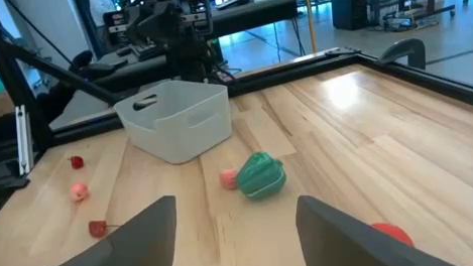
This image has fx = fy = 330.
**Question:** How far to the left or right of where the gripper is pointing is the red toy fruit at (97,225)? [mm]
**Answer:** From here, 148 millimeters to the left.

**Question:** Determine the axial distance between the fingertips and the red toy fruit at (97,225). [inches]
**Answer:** 9.6 inches along the approach axis.

